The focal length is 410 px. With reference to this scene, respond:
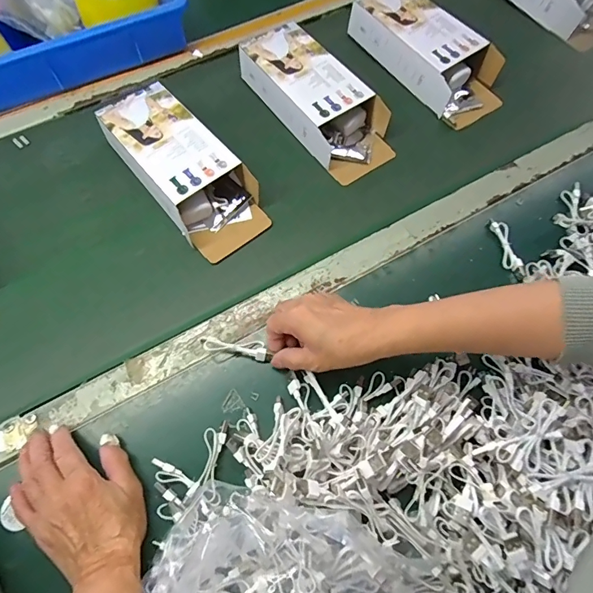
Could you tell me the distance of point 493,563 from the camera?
13.09 inches

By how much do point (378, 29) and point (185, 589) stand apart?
71.3 centimetres

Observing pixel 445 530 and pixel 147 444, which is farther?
pixel 147 444

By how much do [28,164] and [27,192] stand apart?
48mm

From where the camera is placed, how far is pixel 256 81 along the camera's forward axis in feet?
1.93

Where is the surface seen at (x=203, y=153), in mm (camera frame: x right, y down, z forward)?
(-114, -174, 499)

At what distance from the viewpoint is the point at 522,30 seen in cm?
67.4

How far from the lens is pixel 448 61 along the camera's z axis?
559 mm

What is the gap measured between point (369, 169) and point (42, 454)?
485 mm

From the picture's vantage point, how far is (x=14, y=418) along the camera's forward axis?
41.5 centimetres

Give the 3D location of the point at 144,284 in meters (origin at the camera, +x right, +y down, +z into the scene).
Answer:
(-0.190, -0.014, 0.511)

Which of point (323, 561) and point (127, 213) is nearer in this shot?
point (323, 561)

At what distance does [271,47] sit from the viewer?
57.3 cm

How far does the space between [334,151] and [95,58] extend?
14.55 inches

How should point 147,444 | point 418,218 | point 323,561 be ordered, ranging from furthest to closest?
point 418,218, point 147,444, point 323,561

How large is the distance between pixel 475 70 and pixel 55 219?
62.7 cm

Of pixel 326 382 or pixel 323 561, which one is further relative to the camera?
pixel 326 382

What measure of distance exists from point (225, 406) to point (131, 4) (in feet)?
2.14

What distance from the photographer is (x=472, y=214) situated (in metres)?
0.51

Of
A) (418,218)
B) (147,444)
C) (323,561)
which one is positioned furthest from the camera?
(418,218)

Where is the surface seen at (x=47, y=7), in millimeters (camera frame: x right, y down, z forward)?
(-381, -443, 625)

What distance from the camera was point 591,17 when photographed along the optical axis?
65.0 cm

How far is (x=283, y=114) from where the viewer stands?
0.57 m
